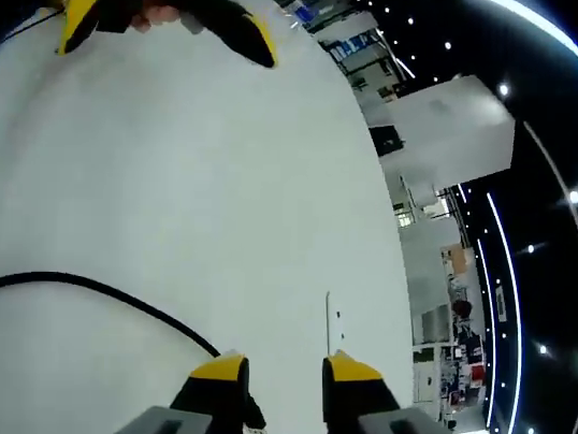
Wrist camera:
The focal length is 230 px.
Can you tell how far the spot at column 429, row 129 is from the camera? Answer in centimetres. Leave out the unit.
221.3
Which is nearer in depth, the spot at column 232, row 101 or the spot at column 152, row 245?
spot at column 152, row 245
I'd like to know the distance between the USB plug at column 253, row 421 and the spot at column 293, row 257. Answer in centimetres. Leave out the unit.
18.5
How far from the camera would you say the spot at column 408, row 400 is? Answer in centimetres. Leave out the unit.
50.7
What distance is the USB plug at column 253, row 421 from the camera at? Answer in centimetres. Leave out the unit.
13.0
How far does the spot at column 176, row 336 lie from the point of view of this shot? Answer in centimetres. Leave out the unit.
13.0
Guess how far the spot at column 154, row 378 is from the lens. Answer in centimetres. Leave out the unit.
10.2
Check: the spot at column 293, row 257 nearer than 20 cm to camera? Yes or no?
No
